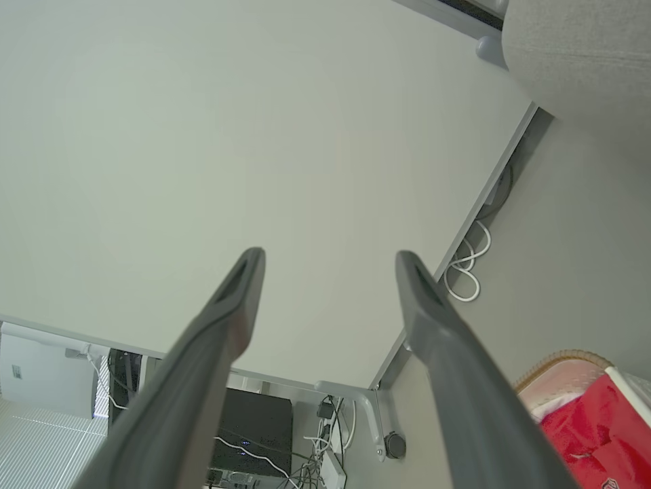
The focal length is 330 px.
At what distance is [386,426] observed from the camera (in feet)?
3.324

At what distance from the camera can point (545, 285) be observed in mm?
606

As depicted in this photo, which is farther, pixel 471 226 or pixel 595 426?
pixel 471 226

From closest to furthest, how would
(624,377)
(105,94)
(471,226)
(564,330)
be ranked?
1. (624,377)
2. (564,330)
3. (105,94)
4. (471,226)

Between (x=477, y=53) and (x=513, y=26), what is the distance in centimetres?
32.4

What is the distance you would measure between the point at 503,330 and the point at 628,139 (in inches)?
19.73

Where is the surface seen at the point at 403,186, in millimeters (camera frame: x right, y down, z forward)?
(172, -129, 731)

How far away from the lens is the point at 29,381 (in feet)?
3.880

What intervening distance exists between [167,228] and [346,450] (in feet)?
3.493

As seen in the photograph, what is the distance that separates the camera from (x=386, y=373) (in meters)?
1.115

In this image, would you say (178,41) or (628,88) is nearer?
(628,88)

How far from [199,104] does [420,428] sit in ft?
3.026

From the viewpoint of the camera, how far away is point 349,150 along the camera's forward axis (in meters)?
0.690

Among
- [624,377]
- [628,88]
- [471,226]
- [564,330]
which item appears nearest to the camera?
[628,88]

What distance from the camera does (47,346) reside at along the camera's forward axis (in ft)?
3.642

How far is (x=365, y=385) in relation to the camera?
1031 mm

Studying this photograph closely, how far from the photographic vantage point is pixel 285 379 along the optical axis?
0.996 metres

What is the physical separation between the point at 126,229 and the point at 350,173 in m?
0.520

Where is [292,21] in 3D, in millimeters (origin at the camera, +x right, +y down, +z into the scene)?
(-59, -396, 580)

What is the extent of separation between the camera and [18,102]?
2.031ft

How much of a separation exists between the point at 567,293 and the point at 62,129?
0.994m

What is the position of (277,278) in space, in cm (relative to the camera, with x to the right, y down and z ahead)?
(-11.9, 8.3, 83.0)

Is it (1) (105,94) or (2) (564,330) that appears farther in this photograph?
(1) (105,94)
